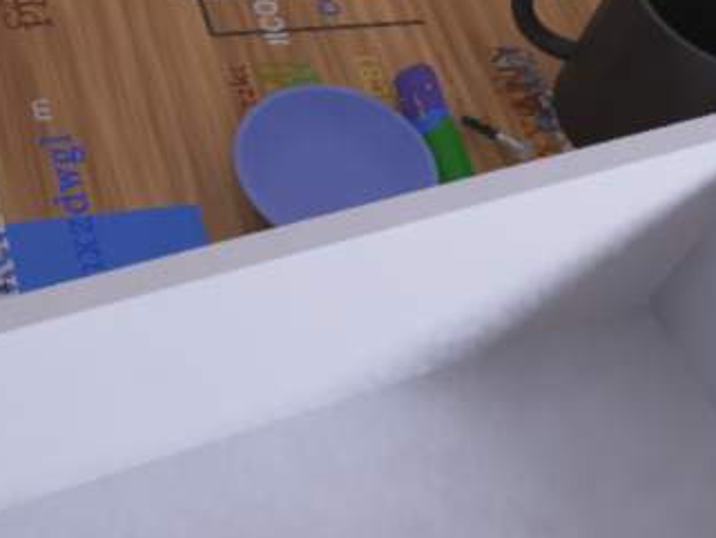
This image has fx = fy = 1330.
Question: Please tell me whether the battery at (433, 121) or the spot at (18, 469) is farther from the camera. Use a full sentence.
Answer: As for the battery at (433, 121) and the spot at (18, 469), the farther away is the battery at (433, 121).

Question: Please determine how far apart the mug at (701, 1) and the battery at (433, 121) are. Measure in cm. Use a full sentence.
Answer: The mug at (701, 1) and the battery at (433, 121) sit about 15 cm from each other.

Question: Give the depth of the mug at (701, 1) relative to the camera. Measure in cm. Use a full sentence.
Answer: Measured from the camera, the mug at (701, 1) is 62 cm away.

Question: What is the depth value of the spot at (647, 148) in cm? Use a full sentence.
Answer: Judging by eye, the spot at (647, 148) is 44 cm from the camera.

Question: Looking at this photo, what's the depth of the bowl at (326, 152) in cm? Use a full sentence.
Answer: The bowl at (326, 152) appears at a camera distance of 56 cm.

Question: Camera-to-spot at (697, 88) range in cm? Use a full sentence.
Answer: The camera is separated from the spot at (697, 88) by 55 cm.

